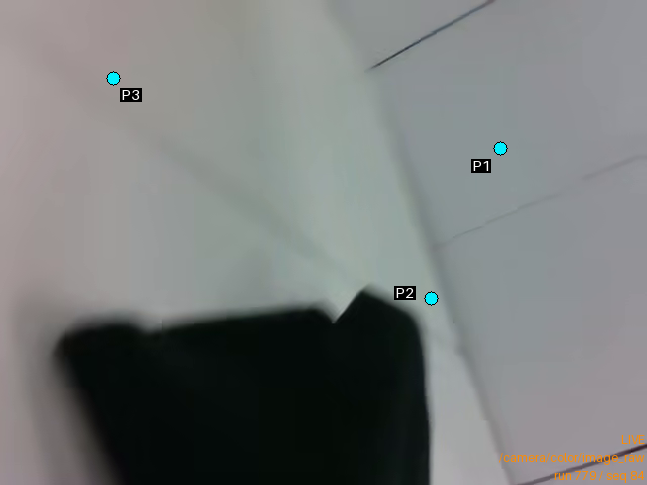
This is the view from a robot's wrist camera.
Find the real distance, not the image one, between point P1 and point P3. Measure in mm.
About 735 mm, straight-line.
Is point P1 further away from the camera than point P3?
yes
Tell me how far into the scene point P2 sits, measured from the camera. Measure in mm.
879 mm.
